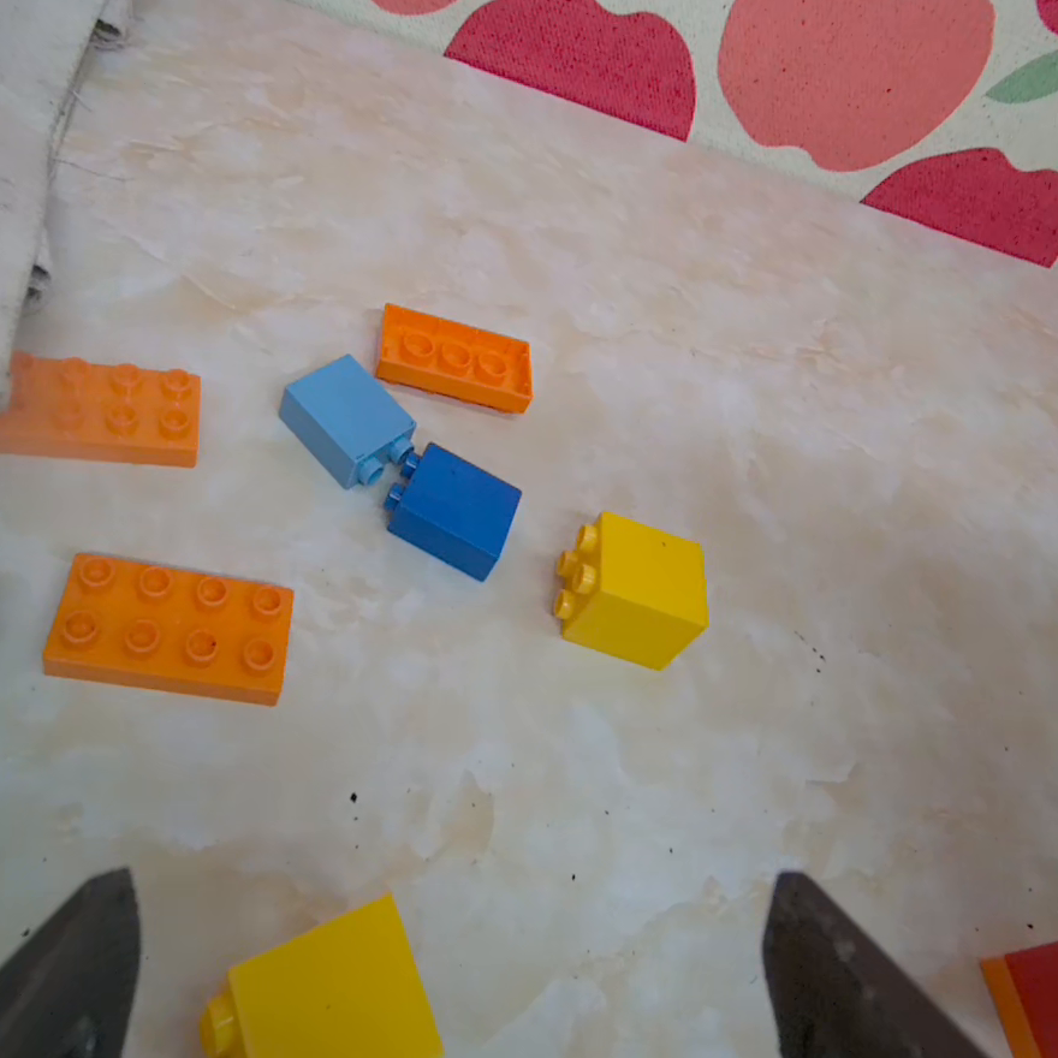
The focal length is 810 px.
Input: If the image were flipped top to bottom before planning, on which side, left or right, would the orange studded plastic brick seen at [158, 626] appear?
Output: left
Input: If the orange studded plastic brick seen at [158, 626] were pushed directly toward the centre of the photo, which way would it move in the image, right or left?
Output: right
